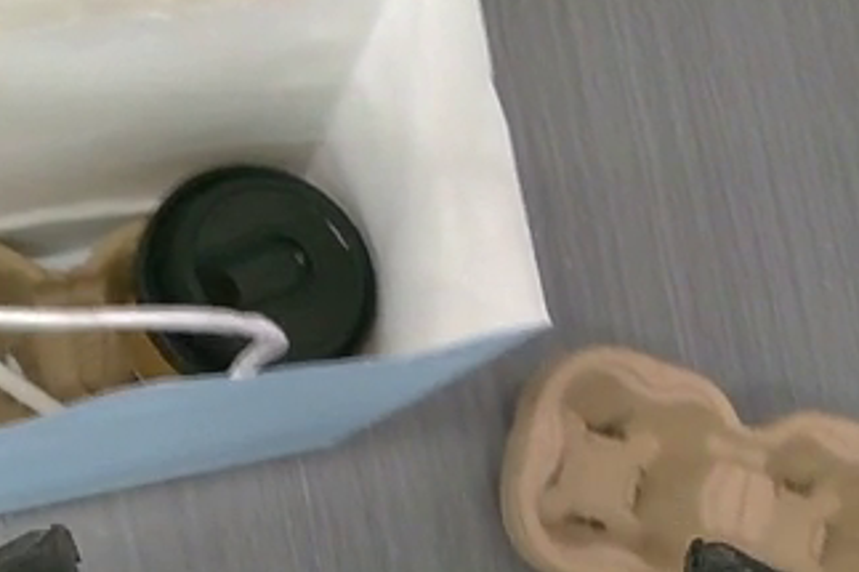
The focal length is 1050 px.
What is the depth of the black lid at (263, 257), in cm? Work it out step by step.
Real size ≈ 8.3 cm
Edge pixels: (155, 214), (374, 302)
Size in the image = √((374 − 155)² + (302 − 214)²) = 236 px
Depth = focal length × real size / size in the image = 1050 × 8.3 / 236 = 36.9 cm
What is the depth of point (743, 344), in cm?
55.8
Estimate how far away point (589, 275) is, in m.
0.54
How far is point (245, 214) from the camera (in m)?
0.36
